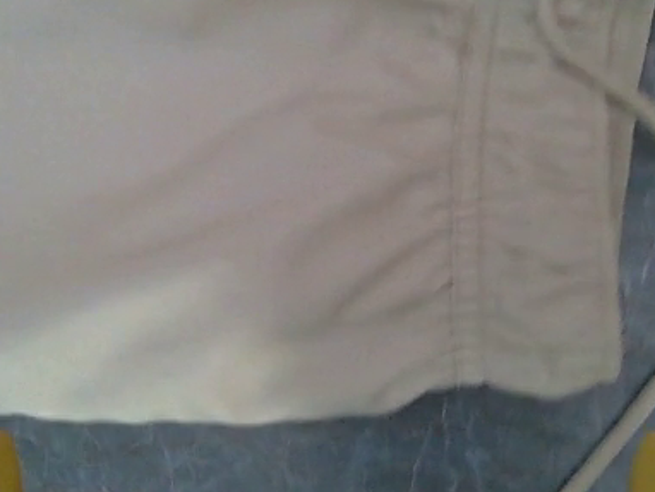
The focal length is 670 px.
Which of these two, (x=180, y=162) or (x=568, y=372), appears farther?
(x=180, y=162)

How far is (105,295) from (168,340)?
2.8 cm

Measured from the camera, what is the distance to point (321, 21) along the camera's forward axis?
0.765ft

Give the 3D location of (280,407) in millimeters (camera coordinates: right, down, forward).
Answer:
(-15, 52, 219)

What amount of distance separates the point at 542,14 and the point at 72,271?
184 mm

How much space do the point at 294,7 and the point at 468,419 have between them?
15.1 centimetres

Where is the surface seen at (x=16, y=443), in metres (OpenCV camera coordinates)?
(-0.107, 0.067, 0.231)

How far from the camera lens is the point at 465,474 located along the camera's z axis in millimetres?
207

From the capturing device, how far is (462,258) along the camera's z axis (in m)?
0.215

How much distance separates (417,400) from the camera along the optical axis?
212 millimetres

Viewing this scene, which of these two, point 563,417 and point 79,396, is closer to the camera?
point 563,417

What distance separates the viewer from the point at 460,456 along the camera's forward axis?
8.19 inches

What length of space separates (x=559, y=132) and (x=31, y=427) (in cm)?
20.3

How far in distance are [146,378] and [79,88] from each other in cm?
10.9

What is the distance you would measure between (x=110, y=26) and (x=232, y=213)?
88 mm

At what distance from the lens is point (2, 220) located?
0.243 meters

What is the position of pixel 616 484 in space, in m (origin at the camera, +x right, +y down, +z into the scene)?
(0.085, 0.070, 0.200)

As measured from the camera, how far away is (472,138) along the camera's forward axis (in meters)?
0.220

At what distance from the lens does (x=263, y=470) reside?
21.7 centimetres

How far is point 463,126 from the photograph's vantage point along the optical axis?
22.0 cm
